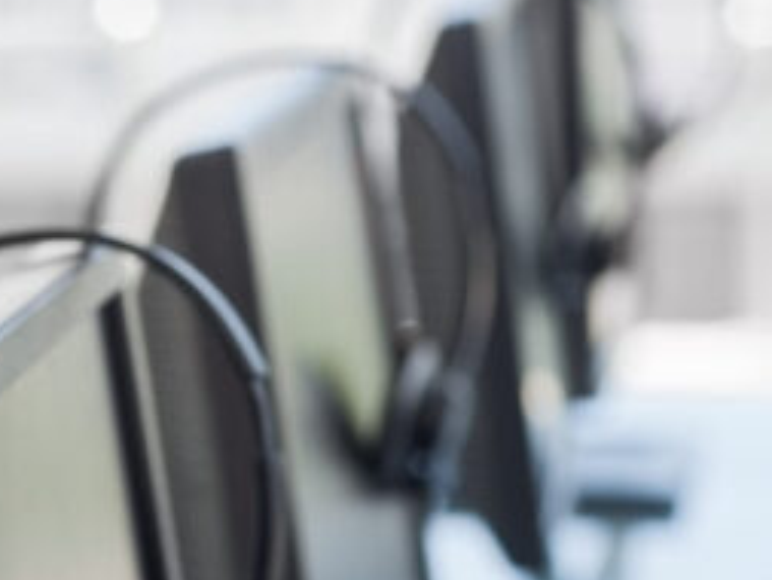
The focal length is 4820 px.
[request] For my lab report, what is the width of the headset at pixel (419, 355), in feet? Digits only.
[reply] 0.6
